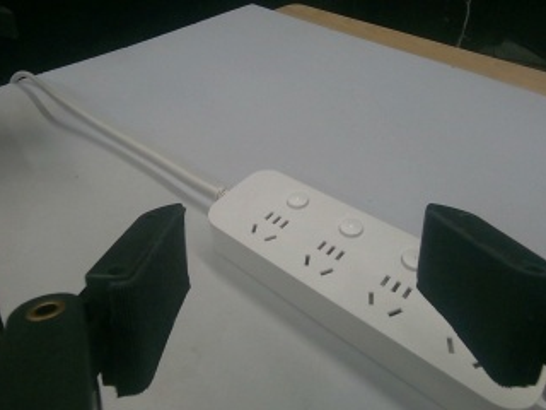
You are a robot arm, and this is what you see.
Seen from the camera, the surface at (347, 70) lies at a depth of 45 cm.
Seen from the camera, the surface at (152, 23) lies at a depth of 68 cm.
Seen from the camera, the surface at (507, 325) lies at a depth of 7 cm.
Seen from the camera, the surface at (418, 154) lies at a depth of 32 cm.
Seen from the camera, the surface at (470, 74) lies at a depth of 42 cm.
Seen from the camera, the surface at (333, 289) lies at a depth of 20 cm.
